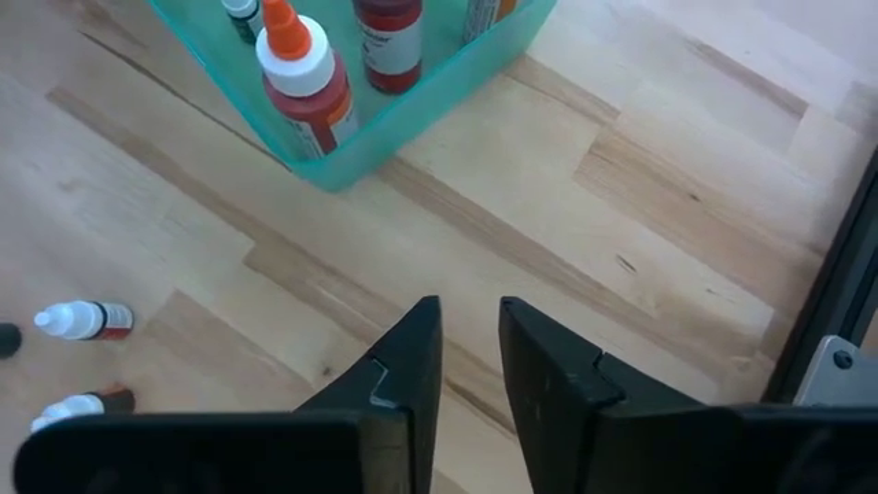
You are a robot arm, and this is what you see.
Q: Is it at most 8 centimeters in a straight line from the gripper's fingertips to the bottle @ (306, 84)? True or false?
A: false
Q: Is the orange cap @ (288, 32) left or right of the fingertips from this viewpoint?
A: left
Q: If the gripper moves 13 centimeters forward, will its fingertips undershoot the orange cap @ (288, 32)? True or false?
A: false
